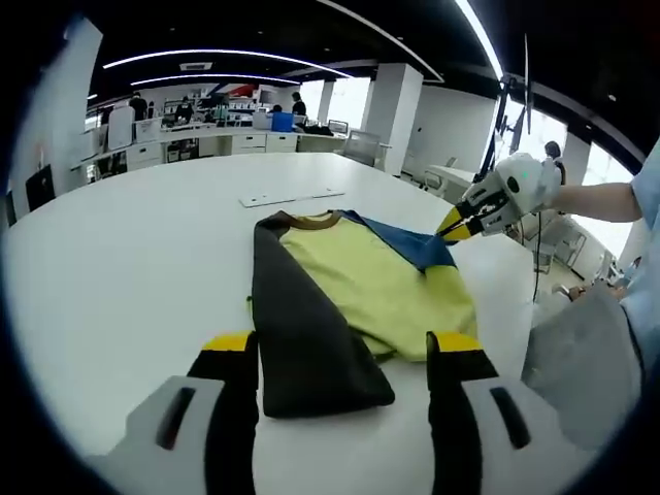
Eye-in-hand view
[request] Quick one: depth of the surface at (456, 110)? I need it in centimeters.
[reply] 373.9 cm
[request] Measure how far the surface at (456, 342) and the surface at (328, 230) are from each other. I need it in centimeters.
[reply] 33.7 cm
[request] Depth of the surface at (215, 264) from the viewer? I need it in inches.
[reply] 10.7 in
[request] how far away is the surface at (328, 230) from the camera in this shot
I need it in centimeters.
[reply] 40.7 cm
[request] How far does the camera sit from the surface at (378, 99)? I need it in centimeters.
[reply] 382.9 cm
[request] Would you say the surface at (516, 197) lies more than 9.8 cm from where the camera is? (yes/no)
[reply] yes
